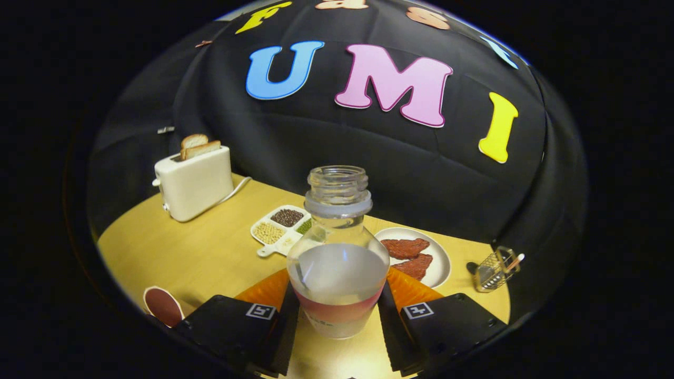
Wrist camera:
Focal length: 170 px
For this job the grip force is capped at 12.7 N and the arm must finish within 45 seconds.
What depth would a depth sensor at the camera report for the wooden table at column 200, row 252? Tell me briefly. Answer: 0.245 m from the camera.
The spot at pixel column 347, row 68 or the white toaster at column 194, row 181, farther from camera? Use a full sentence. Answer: The spot at pixel column 347, row 68 is the more distant one.
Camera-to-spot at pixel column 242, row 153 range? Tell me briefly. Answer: Roughly 0.581 m from the viewpoint.
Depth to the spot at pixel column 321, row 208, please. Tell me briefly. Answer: Roughly 0.082 m.
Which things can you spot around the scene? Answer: Toaster with bread, open bottle, divided dish, plate of reddish-brown food, metal wire holder, colorful letters, black cloth, table
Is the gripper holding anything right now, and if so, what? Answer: Yes, it appears to be holding a clear plastic bottle with no cap between its fingers.
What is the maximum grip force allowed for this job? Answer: The grip force is capped at 12.7 N.
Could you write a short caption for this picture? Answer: A gripper reaches around an open clear bottle on a table set with food, beneath colorful letters on a black backdrop.
